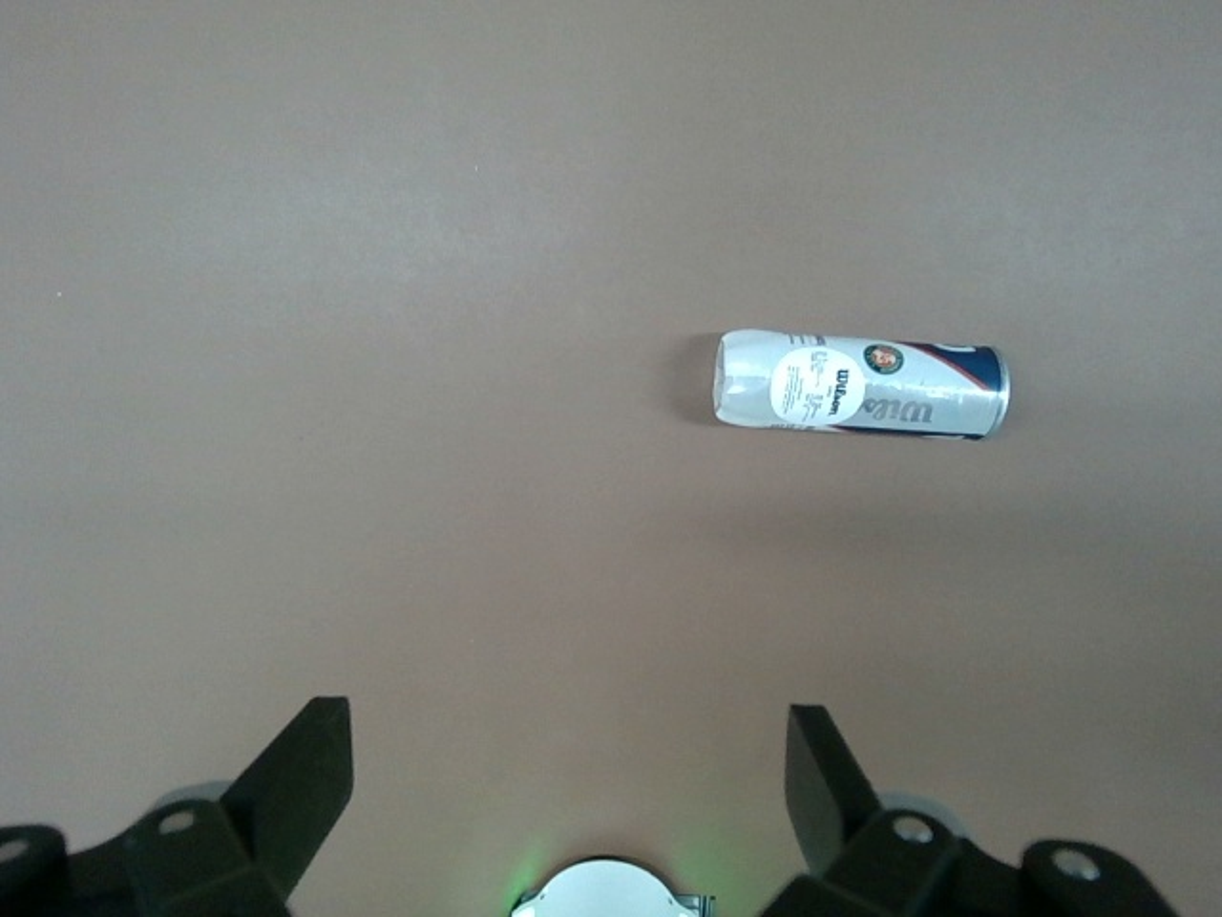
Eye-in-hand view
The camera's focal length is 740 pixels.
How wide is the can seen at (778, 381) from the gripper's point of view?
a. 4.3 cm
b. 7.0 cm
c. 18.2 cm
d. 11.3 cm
b
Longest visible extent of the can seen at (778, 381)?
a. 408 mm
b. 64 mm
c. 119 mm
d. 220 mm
d
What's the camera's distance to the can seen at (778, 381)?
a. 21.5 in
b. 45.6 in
a
